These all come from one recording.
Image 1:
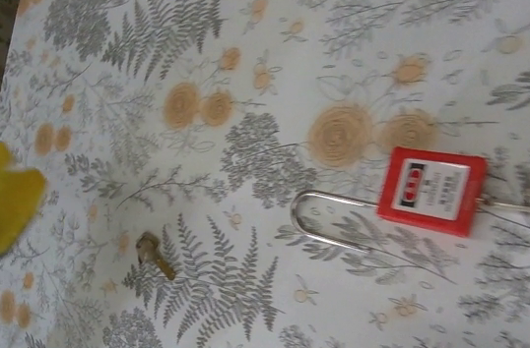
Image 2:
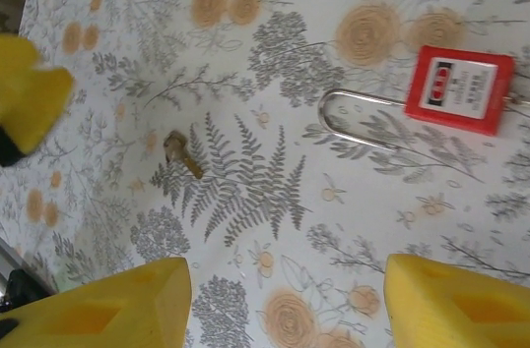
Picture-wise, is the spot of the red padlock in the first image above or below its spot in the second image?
below
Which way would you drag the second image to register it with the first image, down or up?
down
